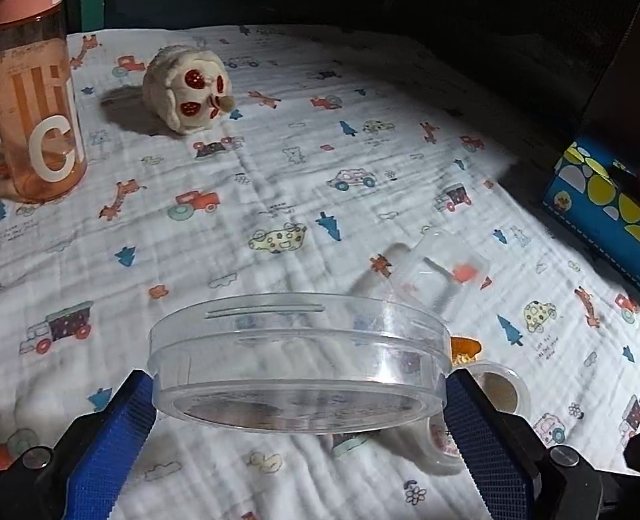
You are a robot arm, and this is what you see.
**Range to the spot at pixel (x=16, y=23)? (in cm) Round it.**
I'd estimate 18 centimeters.

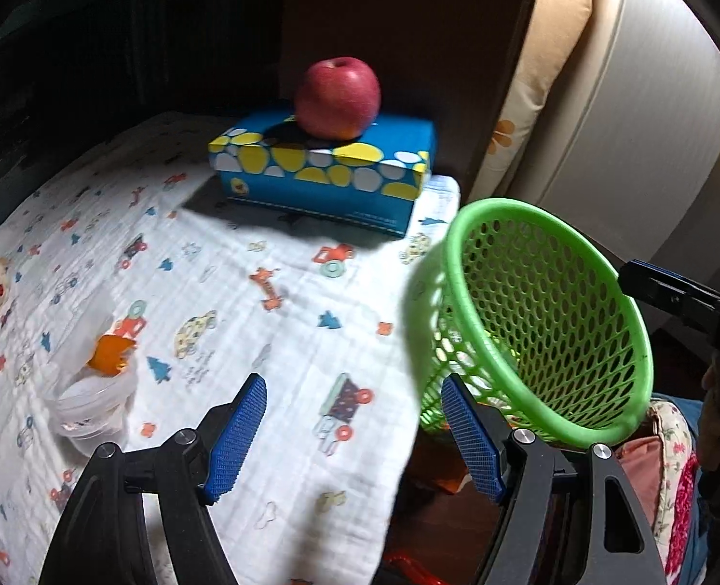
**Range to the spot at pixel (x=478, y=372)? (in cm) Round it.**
I'd estimate 19 centimeters.

